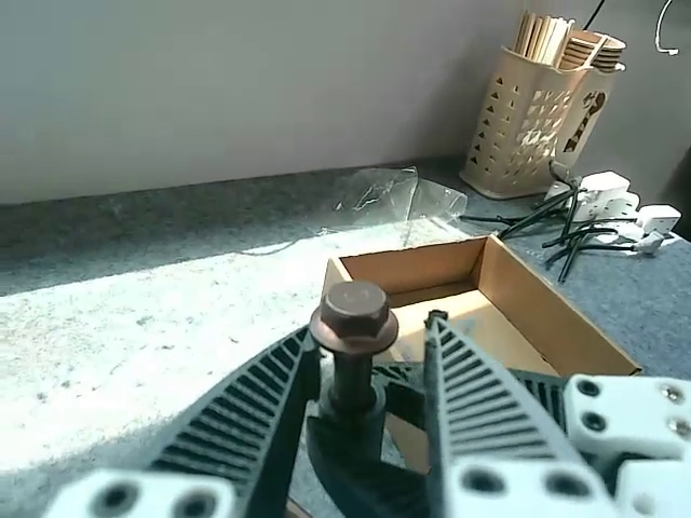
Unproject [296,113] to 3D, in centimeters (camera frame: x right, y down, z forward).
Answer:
(-5.1, -15.0, 50.4)

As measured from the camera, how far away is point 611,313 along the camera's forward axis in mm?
435

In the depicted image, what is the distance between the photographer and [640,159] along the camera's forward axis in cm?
91.4

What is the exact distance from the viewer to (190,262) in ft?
1.270

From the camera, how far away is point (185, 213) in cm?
44.4

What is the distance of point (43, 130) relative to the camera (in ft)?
1.285

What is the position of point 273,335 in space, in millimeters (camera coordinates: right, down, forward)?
(-50, 53, 338)

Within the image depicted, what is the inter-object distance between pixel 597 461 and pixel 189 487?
8.6cm

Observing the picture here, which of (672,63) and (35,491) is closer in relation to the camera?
(35,491)

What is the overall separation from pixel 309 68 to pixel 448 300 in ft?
0.872

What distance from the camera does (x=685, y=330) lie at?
434 mm

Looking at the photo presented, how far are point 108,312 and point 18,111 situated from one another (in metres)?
0.182

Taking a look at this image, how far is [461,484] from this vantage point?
7.4 cm

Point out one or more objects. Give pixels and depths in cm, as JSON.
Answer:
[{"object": "cardboard box", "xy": [405, 270], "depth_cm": 38.4}, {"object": "bolt", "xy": [350, 314], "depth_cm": 11.0}]

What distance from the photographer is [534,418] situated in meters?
0.084

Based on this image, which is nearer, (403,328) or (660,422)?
(660,422)

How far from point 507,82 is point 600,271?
22.4 cm

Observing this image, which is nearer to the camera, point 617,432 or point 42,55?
point 617,432
